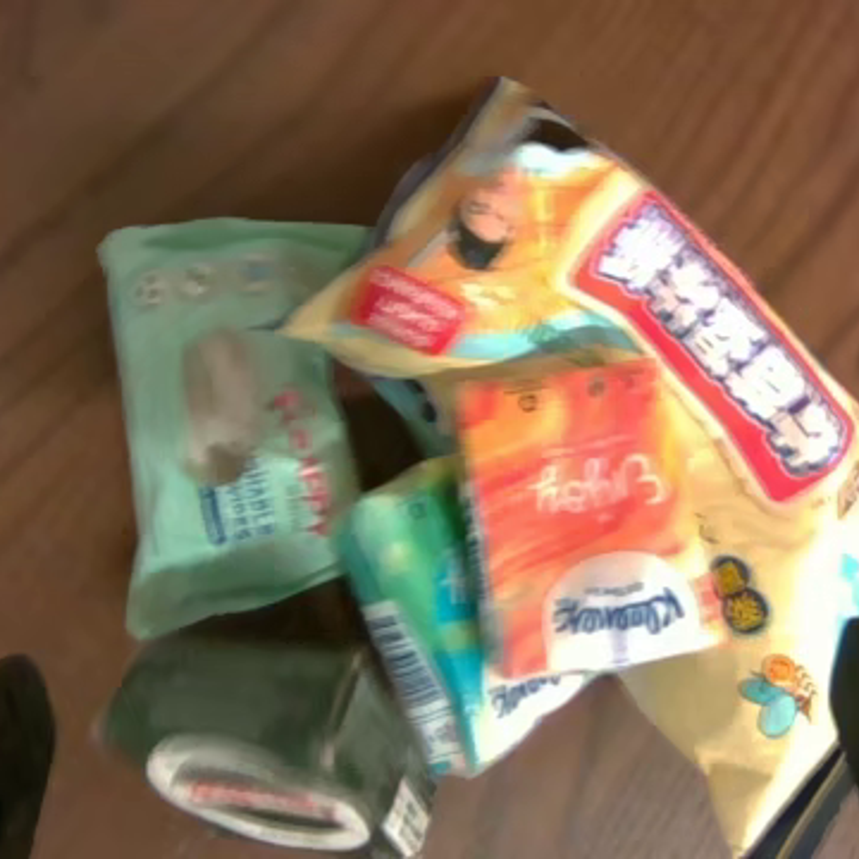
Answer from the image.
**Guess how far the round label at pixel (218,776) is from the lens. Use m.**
It's roughly 0.183 meters from the lens.

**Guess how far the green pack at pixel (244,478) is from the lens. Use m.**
It's roughly 0.202 meters from the lens.

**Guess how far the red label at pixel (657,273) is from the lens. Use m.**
It's roughly 0.198 meters from the lens.

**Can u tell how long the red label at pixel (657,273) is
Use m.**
I'd say 0.083 meters.

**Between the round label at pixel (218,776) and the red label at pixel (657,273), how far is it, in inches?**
I get 6.5 inches.

